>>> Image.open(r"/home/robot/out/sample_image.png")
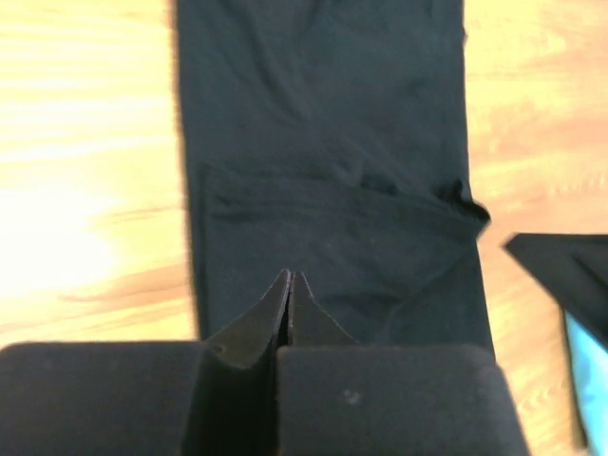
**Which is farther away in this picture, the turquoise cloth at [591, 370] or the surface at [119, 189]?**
The turquoise cloth at [591, 370].

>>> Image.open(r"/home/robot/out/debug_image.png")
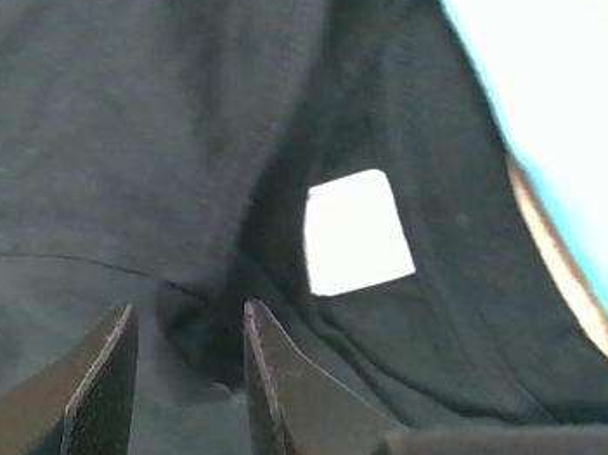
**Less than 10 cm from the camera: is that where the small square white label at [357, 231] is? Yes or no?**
No.

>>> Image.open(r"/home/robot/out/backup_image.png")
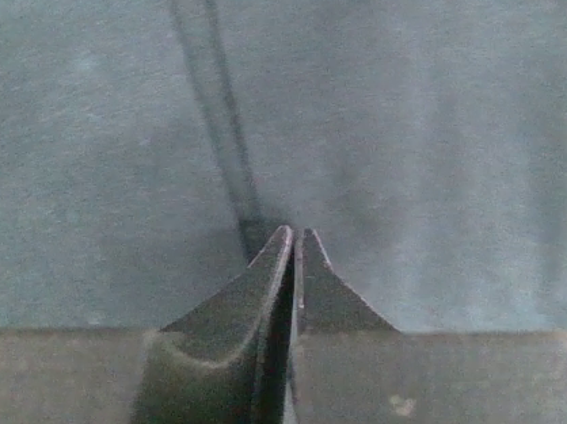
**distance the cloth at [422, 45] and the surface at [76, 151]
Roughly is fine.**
10 cm.

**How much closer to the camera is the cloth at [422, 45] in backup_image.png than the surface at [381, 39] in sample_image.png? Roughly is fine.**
15 cm.

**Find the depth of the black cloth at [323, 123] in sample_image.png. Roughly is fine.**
28 cm.

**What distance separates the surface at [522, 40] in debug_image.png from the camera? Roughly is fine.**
17 cm.

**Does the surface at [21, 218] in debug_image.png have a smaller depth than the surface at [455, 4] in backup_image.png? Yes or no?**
No.

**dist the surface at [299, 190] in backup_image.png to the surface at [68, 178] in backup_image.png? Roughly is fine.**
6 cm.

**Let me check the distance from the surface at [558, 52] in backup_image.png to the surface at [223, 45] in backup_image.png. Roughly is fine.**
11 cm.

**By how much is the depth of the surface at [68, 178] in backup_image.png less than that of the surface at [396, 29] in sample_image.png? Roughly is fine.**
17 cm.

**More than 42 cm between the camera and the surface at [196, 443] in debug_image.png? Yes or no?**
No.

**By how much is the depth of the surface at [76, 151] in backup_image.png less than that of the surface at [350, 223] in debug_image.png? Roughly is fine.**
6 cm.

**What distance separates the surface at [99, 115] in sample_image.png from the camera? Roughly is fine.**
22 cm.

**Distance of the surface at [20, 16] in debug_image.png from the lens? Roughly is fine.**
19 cm.

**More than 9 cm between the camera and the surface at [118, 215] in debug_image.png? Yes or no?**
Yes.

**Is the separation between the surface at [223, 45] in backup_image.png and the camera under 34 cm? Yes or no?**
Yes.

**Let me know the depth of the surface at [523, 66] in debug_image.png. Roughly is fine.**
17 cm.

